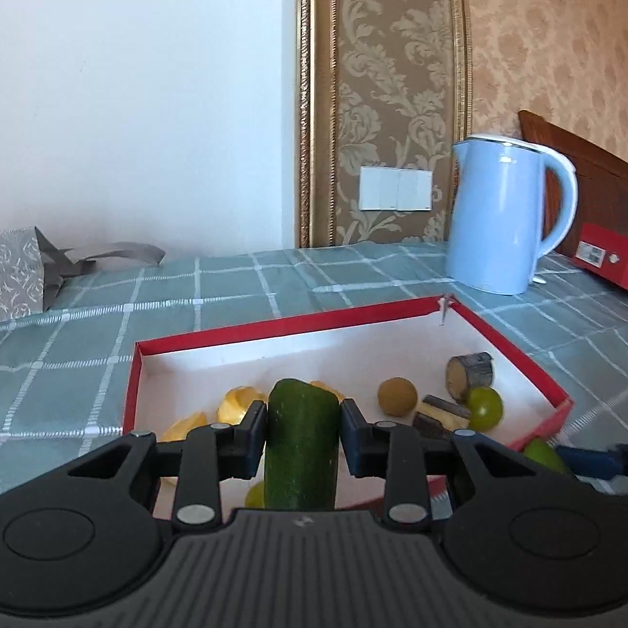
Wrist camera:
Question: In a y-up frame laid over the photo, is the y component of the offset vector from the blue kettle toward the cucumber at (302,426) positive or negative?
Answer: negative

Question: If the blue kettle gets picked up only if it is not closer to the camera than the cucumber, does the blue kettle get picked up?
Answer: yes

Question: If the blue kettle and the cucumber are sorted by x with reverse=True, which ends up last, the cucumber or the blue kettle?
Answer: the cucumber

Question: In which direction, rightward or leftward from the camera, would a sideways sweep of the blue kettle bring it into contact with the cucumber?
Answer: leftward

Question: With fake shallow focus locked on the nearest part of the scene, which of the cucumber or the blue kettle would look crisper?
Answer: the cucumber

